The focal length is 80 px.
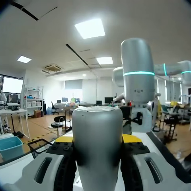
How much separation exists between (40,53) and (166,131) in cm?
493.2

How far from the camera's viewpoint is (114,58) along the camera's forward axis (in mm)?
3079

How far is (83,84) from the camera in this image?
5.222 meters

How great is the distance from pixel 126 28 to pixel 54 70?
4.103 meters

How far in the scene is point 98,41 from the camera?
2065mm

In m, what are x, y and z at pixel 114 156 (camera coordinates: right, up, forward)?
(0.017, -0.060, 0.066)

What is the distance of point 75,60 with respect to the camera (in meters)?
3.257

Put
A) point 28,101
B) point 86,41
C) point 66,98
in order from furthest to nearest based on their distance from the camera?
point 66,98 > point 28,101 > point 86,41

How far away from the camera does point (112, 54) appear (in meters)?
2.752

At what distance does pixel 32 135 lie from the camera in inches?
63.83

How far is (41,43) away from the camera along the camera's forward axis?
5.822 ft

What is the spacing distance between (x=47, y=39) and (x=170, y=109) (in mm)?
5468

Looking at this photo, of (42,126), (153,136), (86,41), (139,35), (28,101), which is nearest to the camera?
(153,136)

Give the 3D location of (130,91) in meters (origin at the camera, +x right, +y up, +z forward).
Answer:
(0.093, 0.012, 0.211)

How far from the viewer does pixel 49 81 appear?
497.7 cm

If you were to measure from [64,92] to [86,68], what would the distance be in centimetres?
239.2

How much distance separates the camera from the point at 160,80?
408.0cm

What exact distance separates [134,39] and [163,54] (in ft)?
10.351

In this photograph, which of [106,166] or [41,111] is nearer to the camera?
[106,166]

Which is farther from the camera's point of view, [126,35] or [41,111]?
[41,111]

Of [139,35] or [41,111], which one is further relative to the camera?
[41,111]

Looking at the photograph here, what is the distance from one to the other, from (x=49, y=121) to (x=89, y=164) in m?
3.831

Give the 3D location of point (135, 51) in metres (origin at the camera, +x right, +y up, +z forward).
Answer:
(0.107, 0.119, 0.187)
